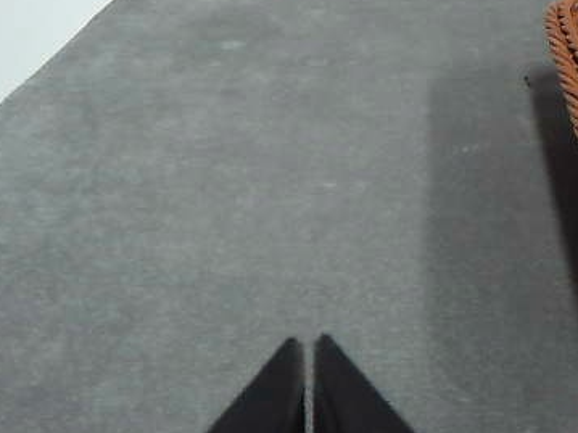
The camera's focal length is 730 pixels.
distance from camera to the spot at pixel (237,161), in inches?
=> 15.8 inches
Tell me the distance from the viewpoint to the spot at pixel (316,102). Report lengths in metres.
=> 0.455 metres
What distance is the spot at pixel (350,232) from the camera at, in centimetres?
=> 34.1 centimetres
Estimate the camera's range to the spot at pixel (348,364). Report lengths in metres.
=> 0.111 metres
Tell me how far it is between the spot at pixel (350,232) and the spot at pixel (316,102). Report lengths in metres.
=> 0.139 metres
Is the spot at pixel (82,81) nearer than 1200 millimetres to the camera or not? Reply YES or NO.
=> YES
